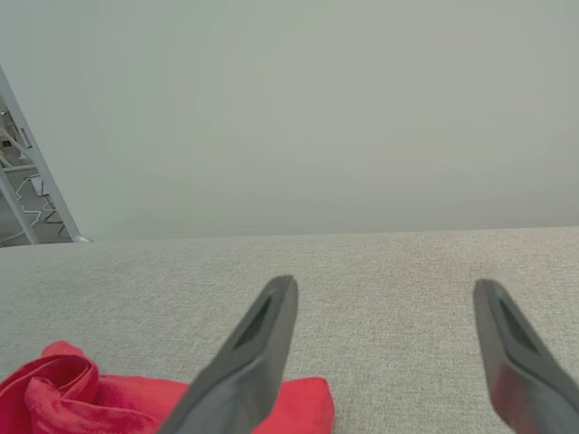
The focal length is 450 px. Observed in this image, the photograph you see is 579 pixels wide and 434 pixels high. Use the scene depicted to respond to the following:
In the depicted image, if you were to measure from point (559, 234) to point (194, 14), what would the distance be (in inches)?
21.62

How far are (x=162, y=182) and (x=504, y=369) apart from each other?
0.786 m

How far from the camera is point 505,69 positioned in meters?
0.532

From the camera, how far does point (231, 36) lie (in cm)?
64.9

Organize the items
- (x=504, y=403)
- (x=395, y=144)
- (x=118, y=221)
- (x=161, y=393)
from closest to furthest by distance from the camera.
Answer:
(x=504, y=403), (x=161, y=393), (x=395, y=144), (x=118, y=221)

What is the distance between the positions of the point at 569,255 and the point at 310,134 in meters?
0.408

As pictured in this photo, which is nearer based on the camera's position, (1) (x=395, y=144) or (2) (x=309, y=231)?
(1) (x=395, y=144)

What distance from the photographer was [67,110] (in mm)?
816

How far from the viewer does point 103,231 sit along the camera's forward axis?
0.923 metres

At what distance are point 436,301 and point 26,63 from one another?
77.6 cm

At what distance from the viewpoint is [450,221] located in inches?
25.46

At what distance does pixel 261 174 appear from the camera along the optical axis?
2.402 ft

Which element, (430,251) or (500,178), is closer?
(430,251)

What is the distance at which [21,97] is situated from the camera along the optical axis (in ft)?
2.755

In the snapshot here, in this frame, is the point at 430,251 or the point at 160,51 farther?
the point at 160,51

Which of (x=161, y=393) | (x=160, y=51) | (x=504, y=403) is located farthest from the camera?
(x=160, y=51)

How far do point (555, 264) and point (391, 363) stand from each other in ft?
0.597

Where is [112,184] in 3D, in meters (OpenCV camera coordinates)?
(-0.310, -0.055, 0.859)

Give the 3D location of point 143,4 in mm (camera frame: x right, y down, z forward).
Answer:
(-200, -293, 677)

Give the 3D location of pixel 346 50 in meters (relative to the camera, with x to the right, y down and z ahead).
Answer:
(0.075, -0.219, 0.597)

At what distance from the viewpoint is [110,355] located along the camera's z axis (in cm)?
34.6

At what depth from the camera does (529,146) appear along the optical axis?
559 millimetres

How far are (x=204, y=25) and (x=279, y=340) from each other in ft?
2.107
